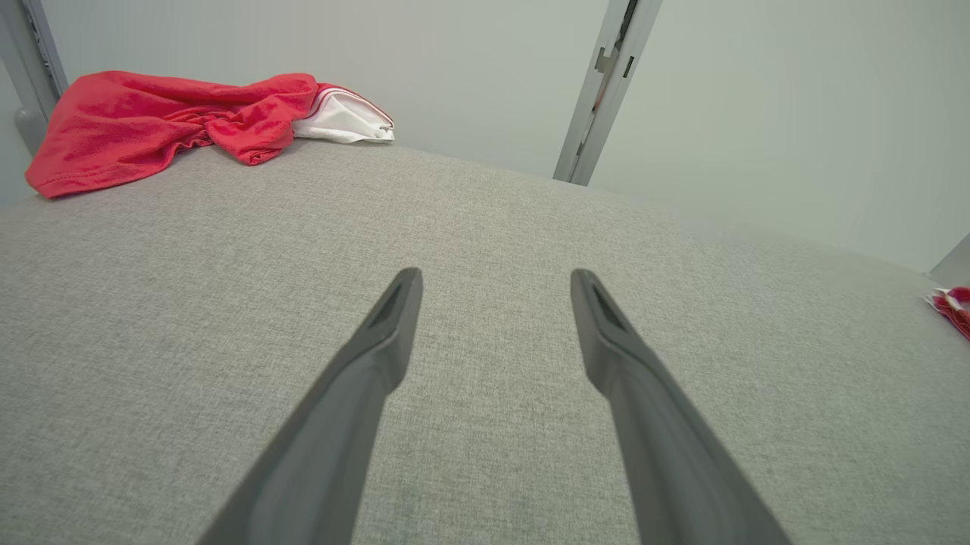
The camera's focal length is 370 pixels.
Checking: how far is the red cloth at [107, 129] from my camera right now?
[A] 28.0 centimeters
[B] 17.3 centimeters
[A]
